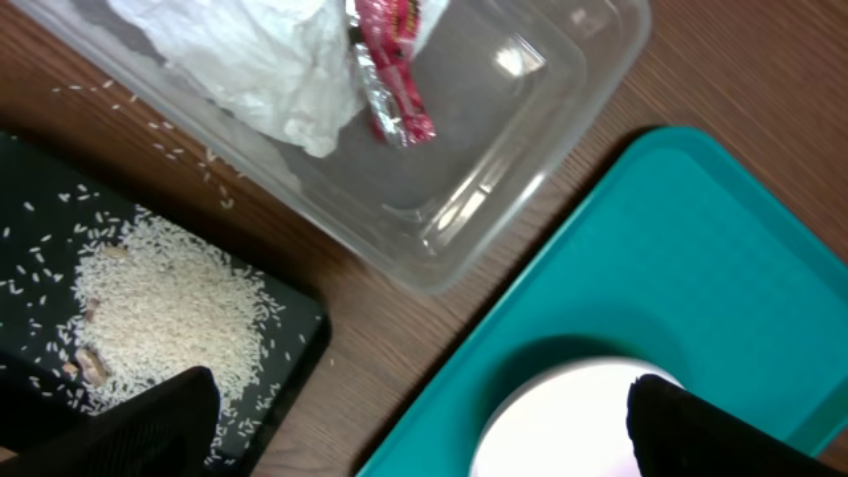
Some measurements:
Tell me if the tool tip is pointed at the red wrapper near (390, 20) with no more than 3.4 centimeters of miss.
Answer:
No.
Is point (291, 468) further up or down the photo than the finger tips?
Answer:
Down.
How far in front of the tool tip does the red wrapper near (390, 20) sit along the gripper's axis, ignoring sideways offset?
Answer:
22.1 centimeters.
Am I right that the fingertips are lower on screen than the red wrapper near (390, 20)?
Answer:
Yes.
